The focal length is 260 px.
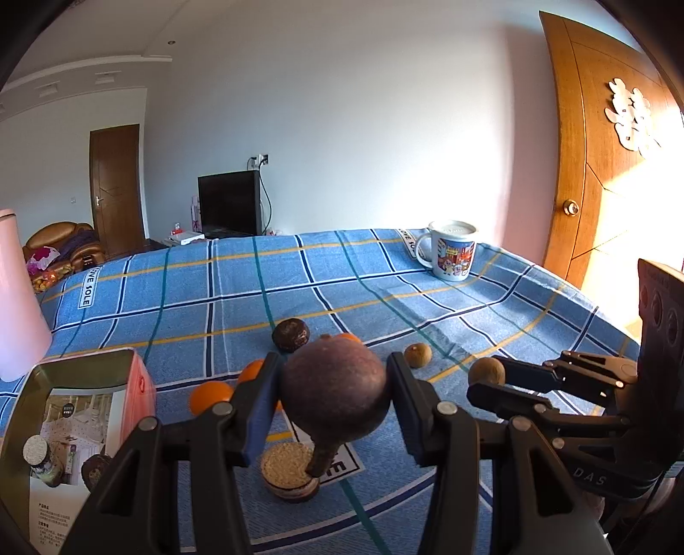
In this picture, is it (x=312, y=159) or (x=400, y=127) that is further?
(x=312, y=159)

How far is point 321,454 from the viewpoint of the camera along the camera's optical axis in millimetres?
87

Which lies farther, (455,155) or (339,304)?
(455,155)

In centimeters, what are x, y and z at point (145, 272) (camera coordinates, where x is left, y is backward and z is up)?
(30.3, -33.8, 3.2)

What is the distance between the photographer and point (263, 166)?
1589mm

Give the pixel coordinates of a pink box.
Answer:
[77,427]

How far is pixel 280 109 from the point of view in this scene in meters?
1.357

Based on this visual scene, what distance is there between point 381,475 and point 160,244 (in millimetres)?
4005

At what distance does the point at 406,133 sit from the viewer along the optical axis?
1.040 m

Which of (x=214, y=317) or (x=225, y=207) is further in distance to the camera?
(x=225, y=207)

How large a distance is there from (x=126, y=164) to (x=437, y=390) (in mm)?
4645

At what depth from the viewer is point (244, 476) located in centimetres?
13.3

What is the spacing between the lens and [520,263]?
40.5cm

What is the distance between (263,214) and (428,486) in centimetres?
179.8

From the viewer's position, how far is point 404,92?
37.30 inches

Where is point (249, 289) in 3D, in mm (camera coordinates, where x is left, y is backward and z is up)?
(124, -368, 4)

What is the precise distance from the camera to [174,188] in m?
2.449

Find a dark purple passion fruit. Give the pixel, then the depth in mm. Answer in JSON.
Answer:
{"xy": [336, 394], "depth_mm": 87}

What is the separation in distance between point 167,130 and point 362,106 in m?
2.668
